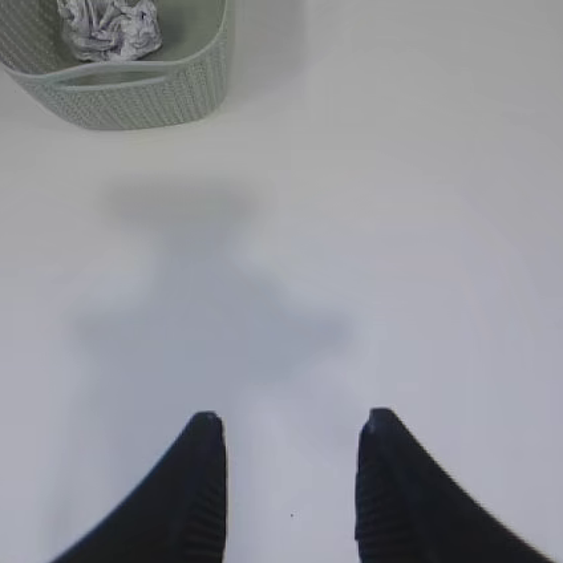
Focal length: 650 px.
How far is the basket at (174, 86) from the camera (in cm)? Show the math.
Real span ~ 13.8 cm
Opposite edges: (3, 65), (227, 65)
Apparent span = 227 - 3 = 224 px
Depth = focal length * real span / apparent span = 650 * 13.8 / 224 = 40.0 cm
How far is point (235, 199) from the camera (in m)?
0.463
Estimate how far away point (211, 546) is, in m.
0.101
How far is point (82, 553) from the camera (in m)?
0.075
